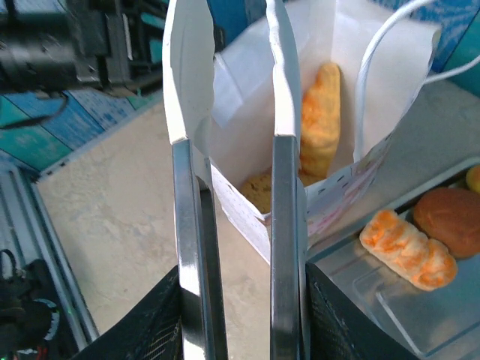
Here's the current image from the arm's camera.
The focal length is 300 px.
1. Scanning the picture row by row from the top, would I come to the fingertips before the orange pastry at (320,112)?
No.
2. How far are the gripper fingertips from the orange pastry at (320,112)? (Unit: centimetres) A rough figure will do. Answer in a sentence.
The gap from the gripper tips to the orange pastry at (320,112) is around 30 cm.
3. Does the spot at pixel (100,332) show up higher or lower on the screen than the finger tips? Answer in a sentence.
In the photo, the spot at pixel (100,332) appears lower than the finger tips.
